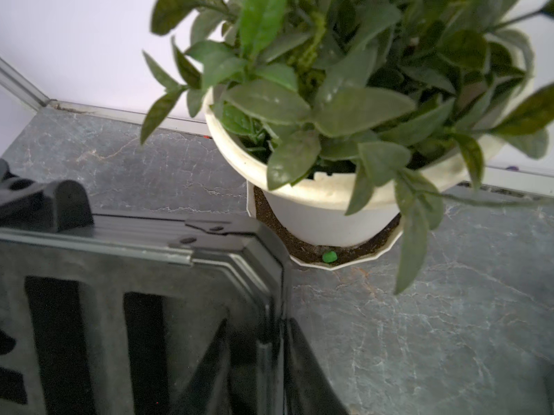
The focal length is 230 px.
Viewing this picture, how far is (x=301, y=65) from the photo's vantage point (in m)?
0.08

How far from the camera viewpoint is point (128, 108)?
0.37 meters

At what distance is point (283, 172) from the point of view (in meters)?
0.08

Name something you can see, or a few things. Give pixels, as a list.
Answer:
- potted plant [354,108]

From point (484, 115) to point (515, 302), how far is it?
180mm

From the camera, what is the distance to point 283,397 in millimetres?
86

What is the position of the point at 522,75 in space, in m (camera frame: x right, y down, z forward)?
(0.091, -0.046, 0.095)

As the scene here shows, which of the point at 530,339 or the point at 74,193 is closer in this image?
the point at 74,193

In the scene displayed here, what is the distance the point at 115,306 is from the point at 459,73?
154 millimetres

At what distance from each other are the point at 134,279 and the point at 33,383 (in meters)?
0.08

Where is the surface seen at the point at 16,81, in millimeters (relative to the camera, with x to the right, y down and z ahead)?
(-484, -217, 381)

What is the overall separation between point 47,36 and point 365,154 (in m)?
0.45

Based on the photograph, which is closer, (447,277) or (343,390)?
(343,390)

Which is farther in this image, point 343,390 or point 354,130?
point 343,390

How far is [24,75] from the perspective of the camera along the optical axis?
0.38 metres

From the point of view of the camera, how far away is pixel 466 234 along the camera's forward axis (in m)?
0.22

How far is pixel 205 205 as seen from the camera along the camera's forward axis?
0.28m

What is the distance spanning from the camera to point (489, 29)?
9.1cm
